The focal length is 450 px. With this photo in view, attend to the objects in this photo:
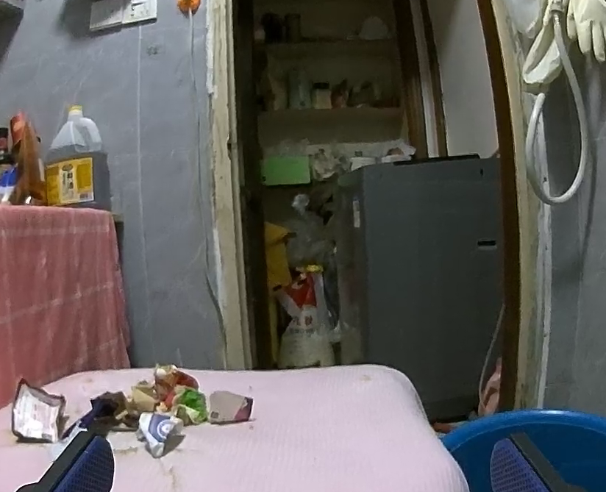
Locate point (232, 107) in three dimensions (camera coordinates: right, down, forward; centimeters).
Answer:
(-15.7, -31.5, 97.7)

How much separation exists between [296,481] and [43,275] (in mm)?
504

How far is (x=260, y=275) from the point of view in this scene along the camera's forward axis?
1814 mm

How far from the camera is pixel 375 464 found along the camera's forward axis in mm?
300

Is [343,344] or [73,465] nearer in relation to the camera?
[73,465]

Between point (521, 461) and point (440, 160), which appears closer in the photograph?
point (521, 461)

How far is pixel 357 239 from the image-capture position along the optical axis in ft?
4.731

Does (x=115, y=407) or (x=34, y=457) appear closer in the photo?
(x=34, y=457)

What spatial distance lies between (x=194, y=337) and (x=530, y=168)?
31.95 inches

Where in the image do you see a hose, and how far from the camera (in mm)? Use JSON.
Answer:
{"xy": [582, 119], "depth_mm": 823}

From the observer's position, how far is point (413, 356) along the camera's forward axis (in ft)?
4.439

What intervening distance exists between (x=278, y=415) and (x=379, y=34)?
2.248 metres

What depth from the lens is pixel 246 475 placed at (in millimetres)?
286

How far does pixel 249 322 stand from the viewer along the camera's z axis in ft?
3.424

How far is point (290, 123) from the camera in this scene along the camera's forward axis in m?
2.234

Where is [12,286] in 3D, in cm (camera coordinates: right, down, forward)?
(-38.1, 4.2, 50.6)

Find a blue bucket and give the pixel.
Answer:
(573, 476)

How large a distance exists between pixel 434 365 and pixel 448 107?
1.197m

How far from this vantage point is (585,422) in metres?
0.473
